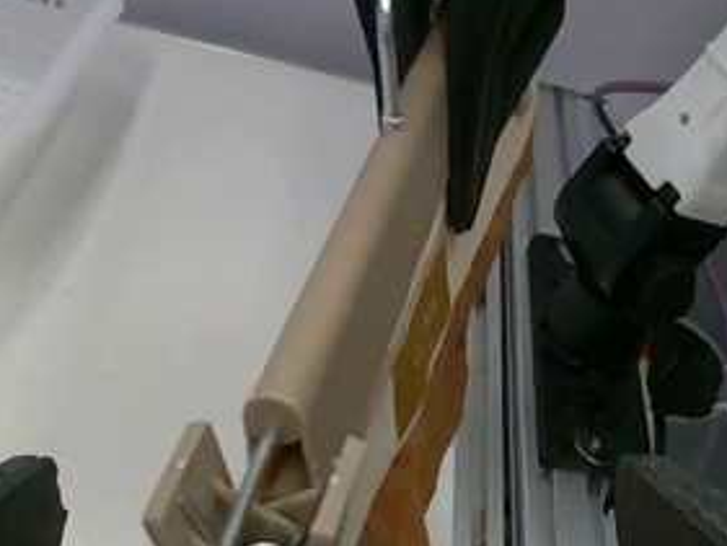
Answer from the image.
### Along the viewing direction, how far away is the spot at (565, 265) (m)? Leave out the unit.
0.705

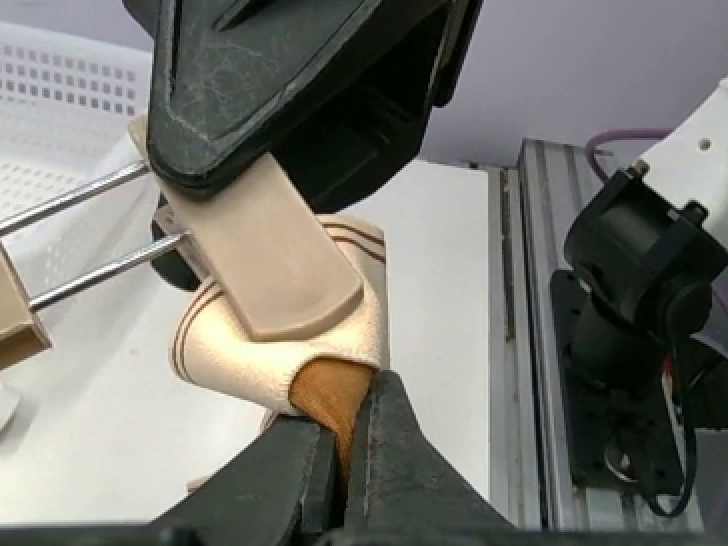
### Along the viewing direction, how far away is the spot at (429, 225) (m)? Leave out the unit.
0.657

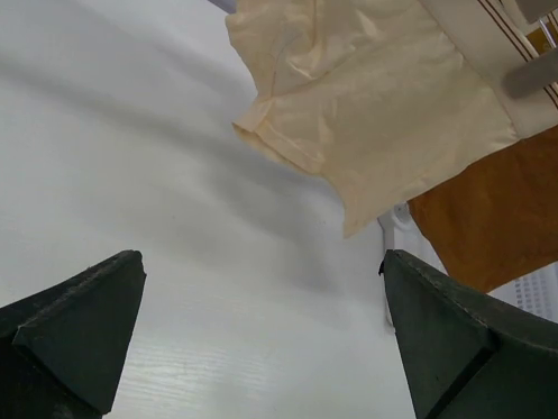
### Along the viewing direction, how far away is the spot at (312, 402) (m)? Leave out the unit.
0.493

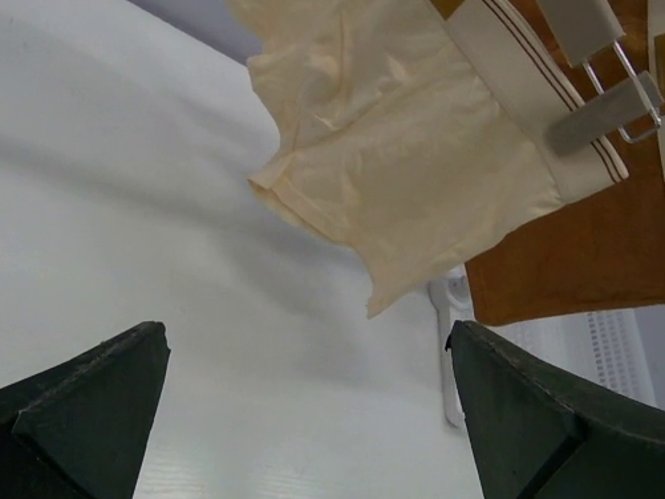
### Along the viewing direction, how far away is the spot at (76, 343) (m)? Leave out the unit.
0.402

